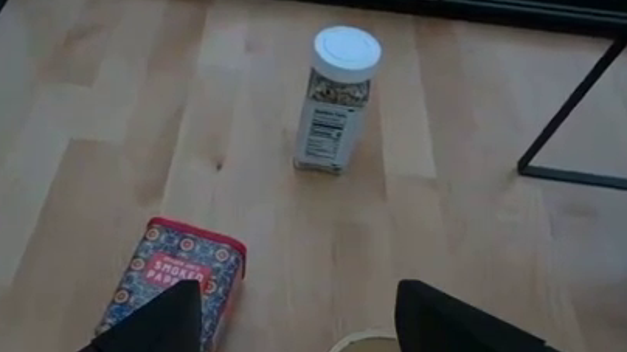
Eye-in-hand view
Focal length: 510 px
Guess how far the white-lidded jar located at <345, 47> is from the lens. ~33.0 centimetres.
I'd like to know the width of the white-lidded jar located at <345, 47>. ~4.1 centimetres.
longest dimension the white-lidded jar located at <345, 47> ~10.7 centimetres.
